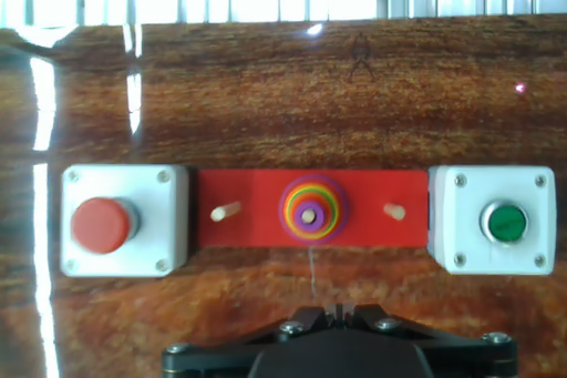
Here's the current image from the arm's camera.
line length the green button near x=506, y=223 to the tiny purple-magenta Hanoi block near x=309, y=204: 127 millimetres
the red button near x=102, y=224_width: 33 millimetres
